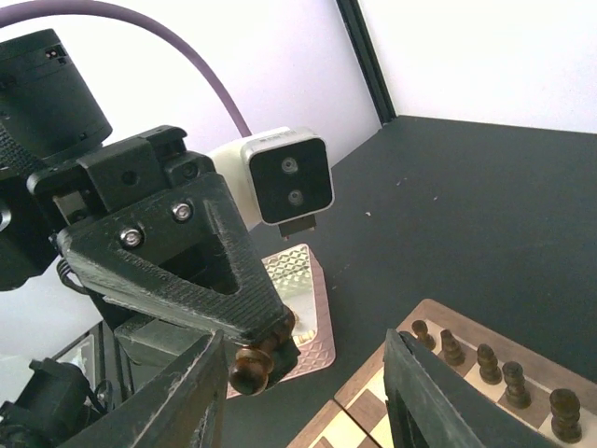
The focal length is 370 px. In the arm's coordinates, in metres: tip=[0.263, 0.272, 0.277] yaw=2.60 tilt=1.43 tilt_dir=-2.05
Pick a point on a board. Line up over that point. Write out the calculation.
Board: pixel (361, 397)
Where the gripper would land: below the picture
Gap right in the picture ≈ -0.052 m
Gap up in the picture ≈ 0.130 m
Picture right, in the arm's axes = (cos(yaw), sin(yaw)) = (cos(2.60), sin(2.60)) = (-0.857, 0.516)
Picture up, in the arm's axes = (-sin(yaw), cos(yaw)) = (-0.516, -0.857)
Move = gap right × picture right + gap up × picture up = -0.052 × (-0.857, 0.516) + 0.130 × (-0.516, -0.857) = (-0.023, -0.138) m
New position = tip + move = (0.263, 0.272) + (-0.023, -0.138) = (0.240, 0.134) m
Length of the move = √((-0.023)² + (-0.138)²) = 0.140 m
Lined up before moving (within 0.02 m)? 0.140 ≥ 0.02, so no
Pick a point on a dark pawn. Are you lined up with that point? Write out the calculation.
Dark pawn: pixel (564, 401)
Where the gripper would land: below the picture
Gap right in the picture ≈ 0.090 m
Gap up in the picture ≈ 0.066 m
Picture right, in the arm's axes = (cos(yaw), sin(yaw)) = (cos(2.60), sin(2.60)) = (-0.857, 0.516)
Picture up, in the arm's axes = (-sin(yaw), cos(yaw)) = (-0.516, -0.857)
Move = gap right × picture right + gap up × picture up = 0.090 × (-0.857, 0.516) + 0.066 × (-0.516, -0.857) = (-0.111, -0.010) m
New position = tip + move = (0.263, 0.272) + (-0.111, -0.010) = (0.152, 0.262) m
Length of the move = √((-0.111)² + (-0.010)²) = 0.111 m
Lined up (within 0.02 m)? 0.111 ≥ 0.02, so no
